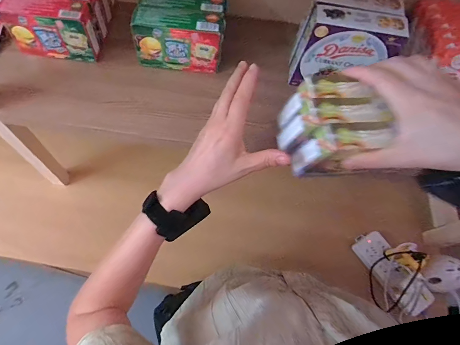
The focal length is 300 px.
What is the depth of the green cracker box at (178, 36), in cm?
50.7
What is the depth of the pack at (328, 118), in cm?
33.8
